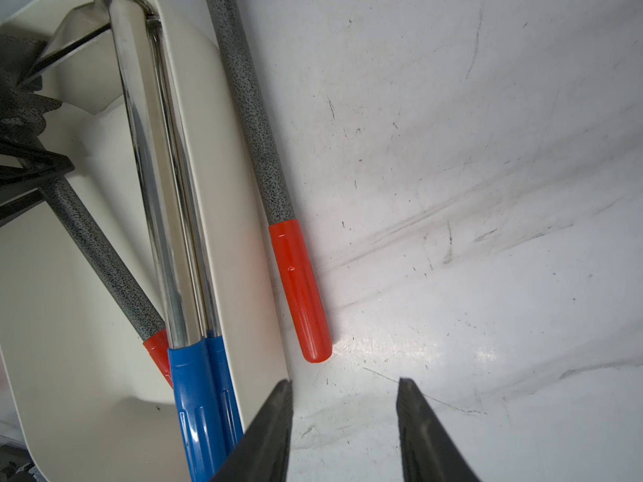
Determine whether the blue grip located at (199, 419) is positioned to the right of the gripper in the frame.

Nope.

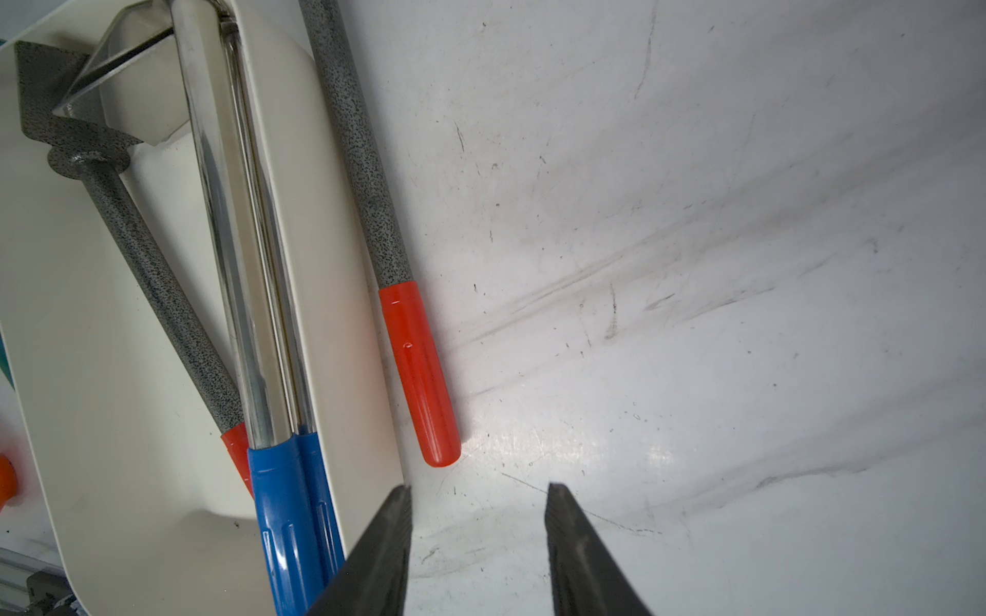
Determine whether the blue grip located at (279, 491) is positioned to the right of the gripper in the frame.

Nope.

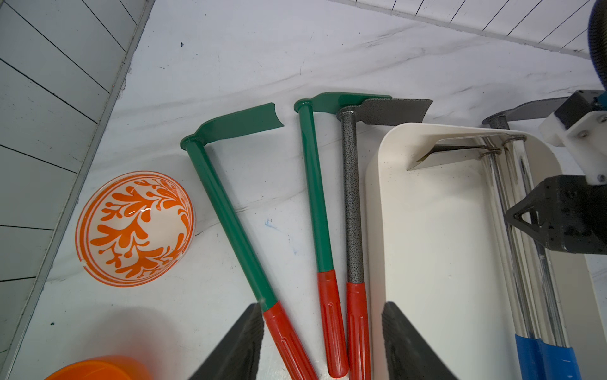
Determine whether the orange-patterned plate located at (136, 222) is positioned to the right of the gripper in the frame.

Nope.

